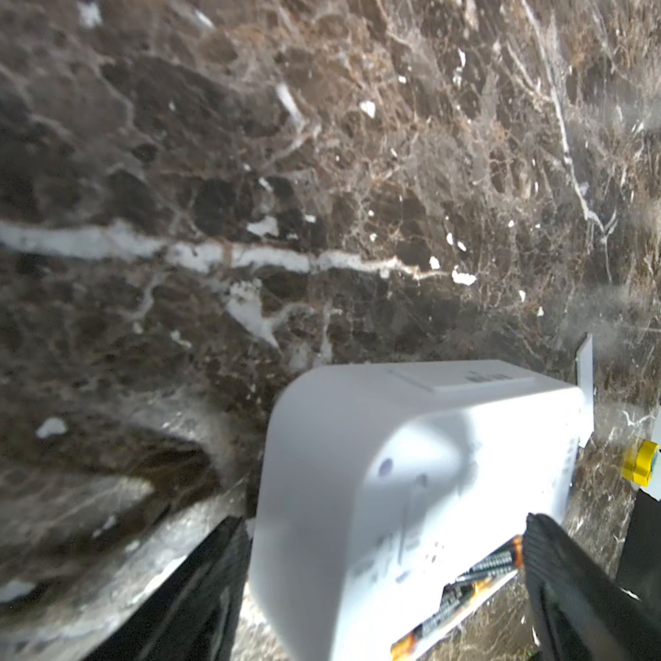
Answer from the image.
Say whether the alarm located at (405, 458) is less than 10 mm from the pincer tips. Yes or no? no
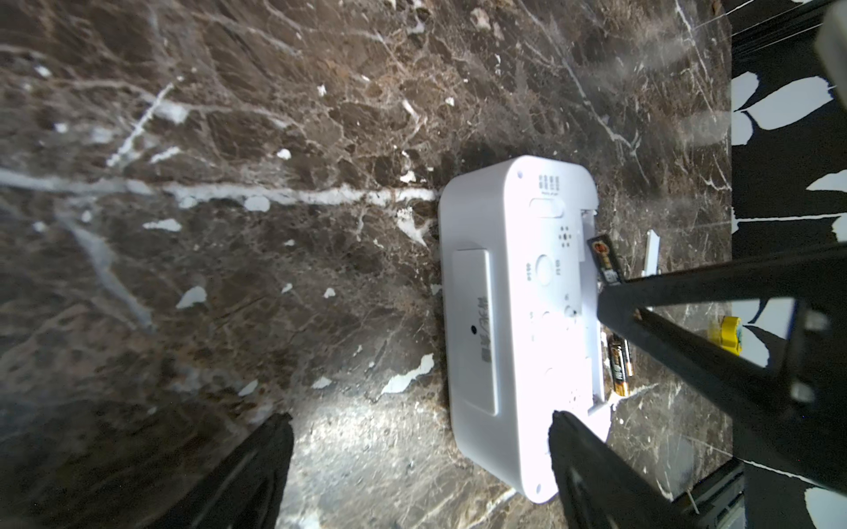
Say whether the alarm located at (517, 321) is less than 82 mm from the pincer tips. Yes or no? yes
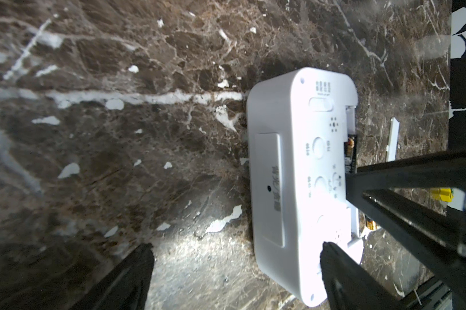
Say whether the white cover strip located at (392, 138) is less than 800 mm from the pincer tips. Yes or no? yes
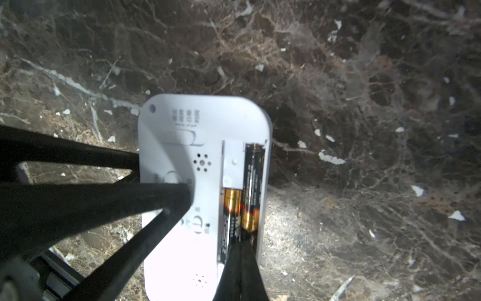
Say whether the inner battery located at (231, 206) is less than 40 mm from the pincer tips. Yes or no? yes
